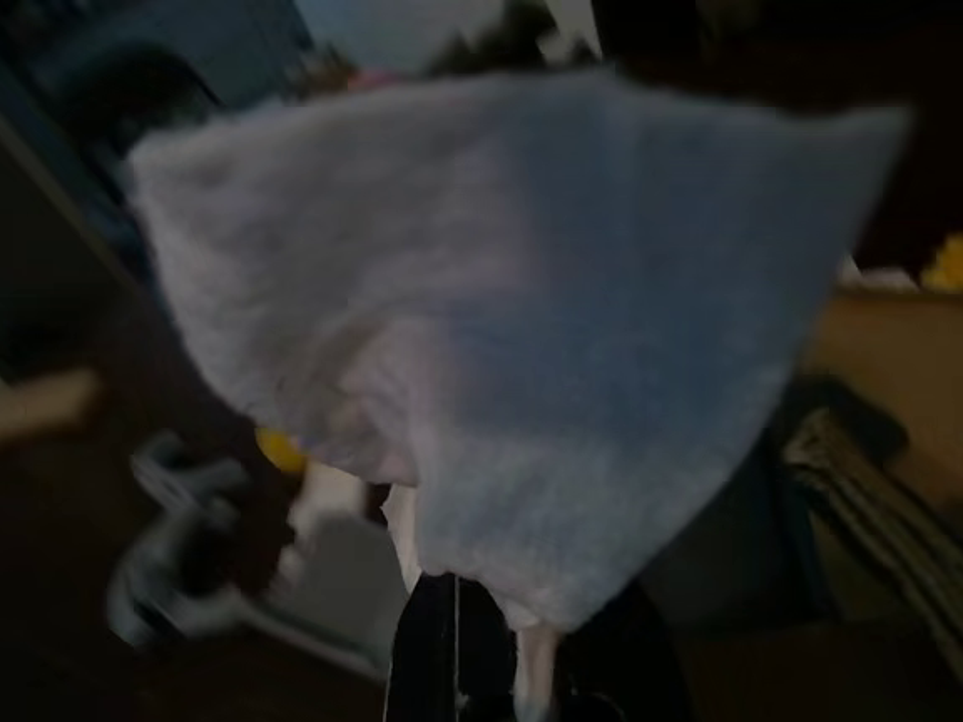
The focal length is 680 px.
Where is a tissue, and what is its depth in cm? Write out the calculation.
Position in the image: (489, 318)
Edges: (464, 576), (528, 73)
Size in the image = sqrt((528 - 464)^2 + (576 - 73)^2) = 507 px
True size ≈ 5.0 cm
Depth = focal length * true size / size in the image = 680 * 5.0 / 507 = 6.7 cm
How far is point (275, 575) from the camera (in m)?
0.29
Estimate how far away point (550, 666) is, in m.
0.07
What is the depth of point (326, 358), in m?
0.07
